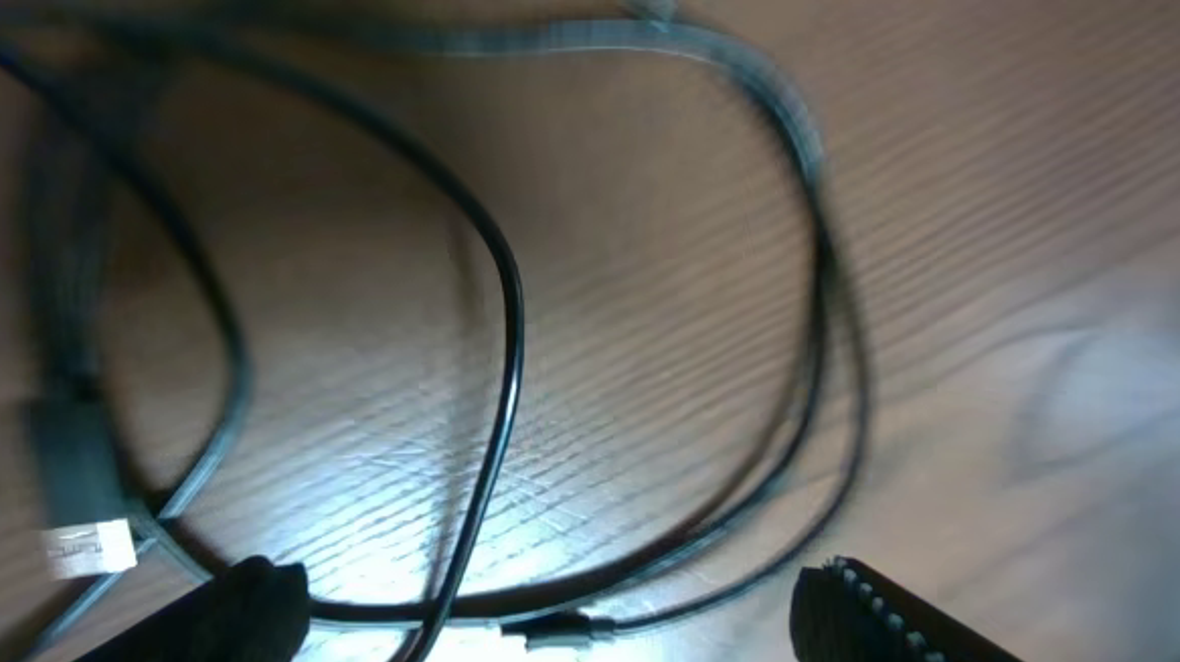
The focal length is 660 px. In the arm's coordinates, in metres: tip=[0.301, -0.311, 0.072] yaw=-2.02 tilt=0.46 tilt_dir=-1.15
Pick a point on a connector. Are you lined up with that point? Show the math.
Connector: at (88, 535)
Spot straight below the gripper: (452, 458)
Error right in the picture ≈ -0.079 m
Error up in the picture ≈ -0.008 m
Picture right, in the arm's axes = (cos(yaw), sin(yaw)) = (cos(-2.02), sin(-2.02)) = (-0.434, -0.901)
Picture up, in the arm's axes = (-sin(yaw), cos(yaw)) = (0.901, -0.434)
Move = error right × picture right + error up × picture up = -0.079 × (-0.434, -0.901) + (-0.008) × (0.901, -0.434) = (0.027, 0.075) m
Target = tip + move = (0.301, -0.311) + (0.027, 0.075) = (0.328, -0.236) m
Distance to move = √(0.027² + 0.075²) = 0.080 m
Lined up (within 0.02 m)? 0.080 ≥ 0.02, so no
